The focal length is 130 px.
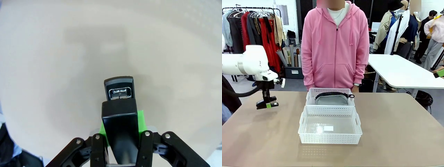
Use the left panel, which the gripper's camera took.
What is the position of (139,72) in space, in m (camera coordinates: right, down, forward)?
(0.039, -0.019, 0.172)

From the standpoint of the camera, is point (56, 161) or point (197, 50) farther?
point (197, 50)

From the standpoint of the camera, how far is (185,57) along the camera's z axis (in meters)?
0.163

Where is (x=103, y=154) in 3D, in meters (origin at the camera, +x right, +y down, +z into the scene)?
(-0.006, 0.050, 0.083)

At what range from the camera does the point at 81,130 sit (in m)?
0.211

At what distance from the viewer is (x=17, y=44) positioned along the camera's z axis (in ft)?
0.495

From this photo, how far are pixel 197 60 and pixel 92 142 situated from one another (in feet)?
0.618

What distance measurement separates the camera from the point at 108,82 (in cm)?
13.2

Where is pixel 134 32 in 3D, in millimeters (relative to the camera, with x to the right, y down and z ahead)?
(29, -69, 152)

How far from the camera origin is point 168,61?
16.6 cm

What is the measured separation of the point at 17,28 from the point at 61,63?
0.098 m

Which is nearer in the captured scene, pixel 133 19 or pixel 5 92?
pixel 133 19

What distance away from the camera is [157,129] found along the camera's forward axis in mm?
213

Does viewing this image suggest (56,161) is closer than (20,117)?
Yes

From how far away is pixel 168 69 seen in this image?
6.72 inches

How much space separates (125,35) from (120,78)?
0.062m

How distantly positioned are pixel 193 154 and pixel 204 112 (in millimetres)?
190

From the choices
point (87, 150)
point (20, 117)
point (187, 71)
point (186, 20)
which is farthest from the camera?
point (20, 117)

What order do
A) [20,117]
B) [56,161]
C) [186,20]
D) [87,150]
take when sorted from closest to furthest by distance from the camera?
1. [56,161]
2. [87,150]
3. [186,20]
4. [20,117]

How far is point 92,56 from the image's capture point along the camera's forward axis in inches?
6.42

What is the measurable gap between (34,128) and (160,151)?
0.762 feet

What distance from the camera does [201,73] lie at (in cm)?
17.3

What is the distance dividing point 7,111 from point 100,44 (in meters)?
0.235
